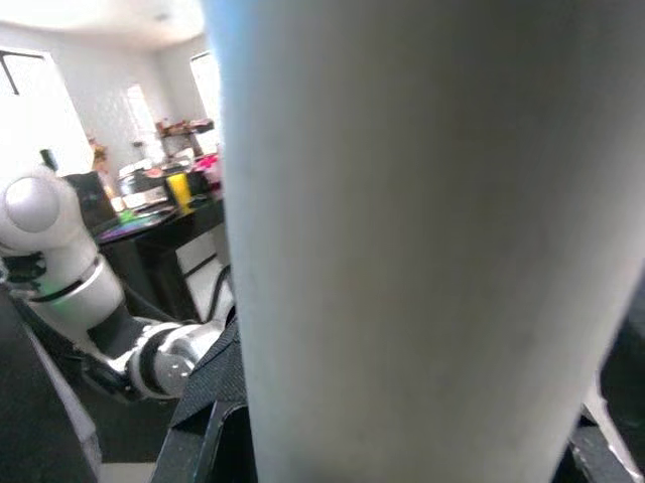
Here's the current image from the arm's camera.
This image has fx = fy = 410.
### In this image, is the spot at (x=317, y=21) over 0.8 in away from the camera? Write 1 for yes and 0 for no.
1

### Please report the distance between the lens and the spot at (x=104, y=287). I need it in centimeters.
34.7 cm

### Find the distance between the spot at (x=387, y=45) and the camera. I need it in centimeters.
3.8 cm

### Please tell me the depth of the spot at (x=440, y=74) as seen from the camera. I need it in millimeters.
38 mm

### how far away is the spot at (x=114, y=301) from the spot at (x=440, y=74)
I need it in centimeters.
37.9 cm

